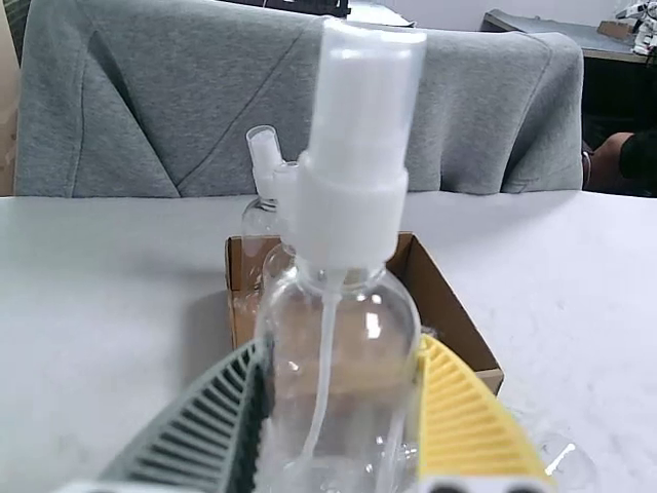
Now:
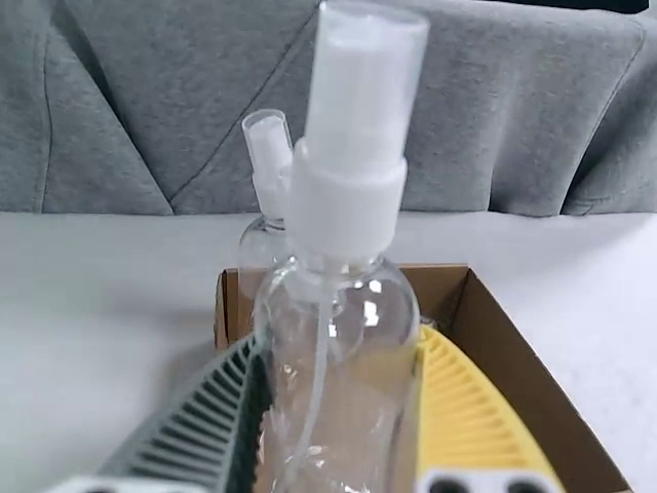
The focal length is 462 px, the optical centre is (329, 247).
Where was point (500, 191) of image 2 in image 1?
[449, 174]
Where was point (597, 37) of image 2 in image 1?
[516, 55]
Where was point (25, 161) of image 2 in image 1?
[61, 156]
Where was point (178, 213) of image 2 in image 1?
[183, 195]
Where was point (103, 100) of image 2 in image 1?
[126, 108]
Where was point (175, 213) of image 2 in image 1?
[181, 195]
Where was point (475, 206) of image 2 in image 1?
[429, 187]
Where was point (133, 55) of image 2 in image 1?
[152, 74]
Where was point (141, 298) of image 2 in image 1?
[159, 265]
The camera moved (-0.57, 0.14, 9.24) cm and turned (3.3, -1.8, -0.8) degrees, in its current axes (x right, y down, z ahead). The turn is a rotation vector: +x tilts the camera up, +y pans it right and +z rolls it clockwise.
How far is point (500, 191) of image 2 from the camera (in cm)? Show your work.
Same point in image 1: (449, 174)
Lens distortion: small
With the camera's turn undone = (449, 174) rotated by (-3.3, 1.8, 0.8) degrees = (465, 202)
Shift in x = 465 − 500 = -35 px
Pixels from centre = 465 − 329 = 136 px
Depth = (focal length × move right − pixels from centre × move ahead) ÷ shift = (462 × (-0.57) − 136 × 9.24) ÷ (-35) = (-263.34 − 1256.64) ÷ (-35) = -1519.98 ÷ (-35) = 43.4 cm
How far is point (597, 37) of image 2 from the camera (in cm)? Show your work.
Same point in image 1: (516, 55)
Lens distortion: small
With the camera's turn undone = (516, 55) rotated by (-3.3, 1.8, 0.8) degrees = (531, 86)
Shift in x = 531 − 597 = -66 px
Pixels from centre = 531 − 329 = 202 px
Depth = (focal length × move right − pixels from centre × move ahead) ÷ shift = (462 × (-0.57) − 202 × 9.24) ÷ (-66) = (-263.34 − 1866.48) ÷ (-66) = -2129.82 ÷ (-66) = 32.3 cm
